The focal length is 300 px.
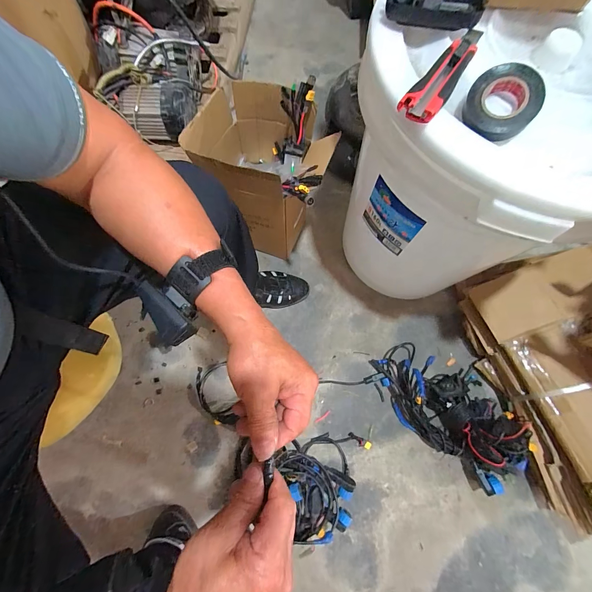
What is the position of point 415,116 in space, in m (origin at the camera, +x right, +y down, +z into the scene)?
(0.128, -0.193, 0.319)

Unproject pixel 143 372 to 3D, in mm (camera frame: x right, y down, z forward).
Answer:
(-384, 193, 746)

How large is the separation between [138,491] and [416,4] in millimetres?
977

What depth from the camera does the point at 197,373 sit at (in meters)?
0.75

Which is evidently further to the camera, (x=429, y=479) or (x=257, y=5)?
(x=257, y=5)

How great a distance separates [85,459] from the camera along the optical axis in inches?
26.80

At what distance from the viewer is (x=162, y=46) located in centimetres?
74.0

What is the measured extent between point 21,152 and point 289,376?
0.825ft

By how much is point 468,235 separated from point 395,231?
0.473 ft

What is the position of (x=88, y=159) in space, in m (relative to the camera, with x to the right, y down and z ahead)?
(-0.176, -0.116, 0.250)

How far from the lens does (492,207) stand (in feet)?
1.09

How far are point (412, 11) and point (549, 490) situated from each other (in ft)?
3.00

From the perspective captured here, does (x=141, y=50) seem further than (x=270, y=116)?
Yes

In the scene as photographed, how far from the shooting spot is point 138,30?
0.74 metres

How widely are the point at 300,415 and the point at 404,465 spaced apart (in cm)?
58.1

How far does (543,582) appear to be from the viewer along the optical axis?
2.123ft

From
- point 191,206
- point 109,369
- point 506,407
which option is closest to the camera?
point 191,206

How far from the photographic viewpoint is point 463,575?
63.6 centimetres

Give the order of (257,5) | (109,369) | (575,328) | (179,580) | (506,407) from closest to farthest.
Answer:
(179,580), (109,369), (575,328), (506,407), (257,5)

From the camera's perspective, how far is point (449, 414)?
71.9 cm

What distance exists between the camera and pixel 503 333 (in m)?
0.69

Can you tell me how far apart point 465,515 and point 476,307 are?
18.84 inches
